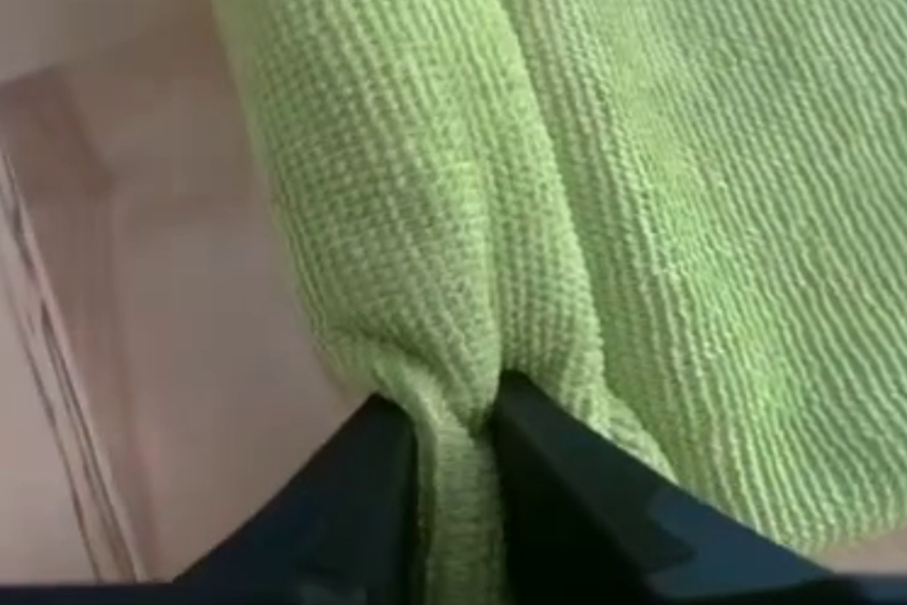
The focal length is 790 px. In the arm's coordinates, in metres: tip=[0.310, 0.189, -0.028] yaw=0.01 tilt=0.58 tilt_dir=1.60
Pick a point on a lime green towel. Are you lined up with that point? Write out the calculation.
Lime green towel: pixel (694, 98)
Going straight down, the gripper lands at: (447, 418)
Error right in the picture: about 0.044 m
Error up in the picture: about 0.055 m
Picture right, in the arm's axes = (cos(yaw), sin(yaw)) = (cos(0.01), sin(0.01)) = (1.000, 0.010)
Picture up, in the arm's axes = (-sin(yaw), cos(yaw)) = (-0.010, 1.000)
Move = error right * picture right + error up * picture up = 0.044 * (1.000, 0.010) + 0.055 * (-0.010, 1.000) = (0.043, 0.055) m
New position = tip + move = (0.310, 0.189) + (0.043, 0.055) = (0.353, 0.244) m
Distance to move = sqrt(0.043^2 + 0.055^2) = 0.070 m
Lined up (within 0.02 m)? 0.070 >= 0.02, so no
